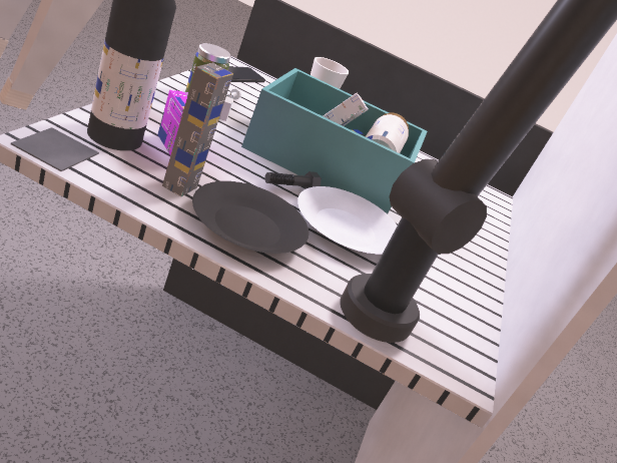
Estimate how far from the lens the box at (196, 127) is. Its depth is about 0.87m.
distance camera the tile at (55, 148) About 0.90m.
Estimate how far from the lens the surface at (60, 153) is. That's 0.89m.
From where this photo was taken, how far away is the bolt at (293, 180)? The depth is 1.06m.
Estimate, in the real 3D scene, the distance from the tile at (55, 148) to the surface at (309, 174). My estimate is 0.42m.
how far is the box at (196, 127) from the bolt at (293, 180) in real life They're about 0.24m apart.
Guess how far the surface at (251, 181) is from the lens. It's 1.04m away.
